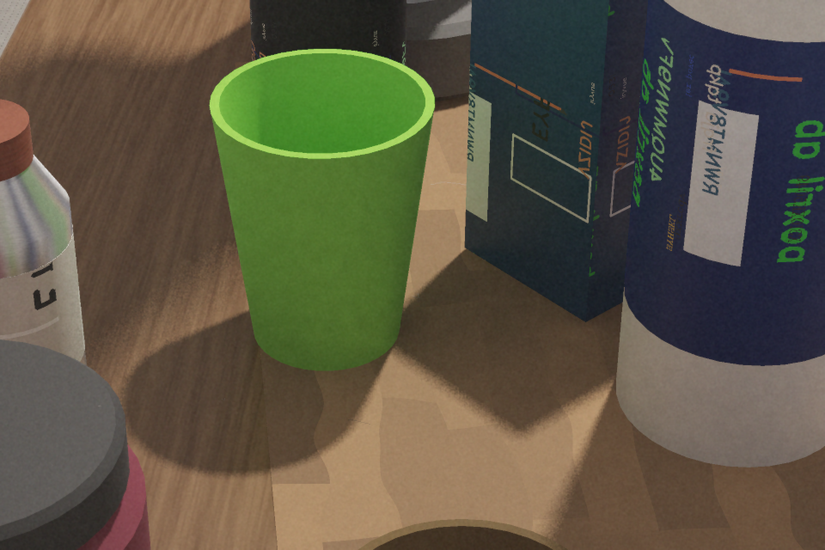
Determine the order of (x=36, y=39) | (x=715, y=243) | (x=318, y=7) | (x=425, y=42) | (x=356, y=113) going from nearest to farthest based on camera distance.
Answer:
1. (x=715, y=243)
2. (x=356, y=113)
3. (x=318, y=7)
4. (x=425, y=42)
5. (x=36, y=39)

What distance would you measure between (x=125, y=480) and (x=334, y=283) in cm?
22.5

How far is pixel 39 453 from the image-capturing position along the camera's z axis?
40.6 centimetres

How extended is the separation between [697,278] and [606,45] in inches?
3.37

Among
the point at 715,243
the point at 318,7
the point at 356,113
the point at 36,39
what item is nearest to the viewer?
the point at 715,243

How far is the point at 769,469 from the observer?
618 mm

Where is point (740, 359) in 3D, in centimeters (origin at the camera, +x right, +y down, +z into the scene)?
(10.0, 2.6, 59.6)

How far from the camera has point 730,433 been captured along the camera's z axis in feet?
2.007

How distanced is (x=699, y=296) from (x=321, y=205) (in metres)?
0.120

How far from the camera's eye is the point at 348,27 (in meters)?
0.718

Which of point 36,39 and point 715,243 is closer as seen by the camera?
point 715,243

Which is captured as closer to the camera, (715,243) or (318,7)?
(715,243)

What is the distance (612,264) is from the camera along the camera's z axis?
26.67 inches

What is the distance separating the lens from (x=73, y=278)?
62.1cm

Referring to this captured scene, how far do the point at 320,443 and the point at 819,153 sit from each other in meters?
0.184

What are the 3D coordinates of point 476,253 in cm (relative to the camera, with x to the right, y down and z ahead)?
(2.3, -0.8, 71.6)

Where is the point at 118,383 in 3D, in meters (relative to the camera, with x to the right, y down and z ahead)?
(-0.098, 0.036, 0.652)

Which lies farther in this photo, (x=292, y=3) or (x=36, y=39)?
(x=36, y=39)

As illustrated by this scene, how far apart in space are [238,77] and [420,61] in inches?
6.55

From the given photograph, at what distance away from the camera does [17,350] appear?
1.429 ft

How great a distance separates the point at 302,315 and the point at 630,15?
14.4 centimetres

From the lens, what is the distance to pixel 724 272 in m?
0.580

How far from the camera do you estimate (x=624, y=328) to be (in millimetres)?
631
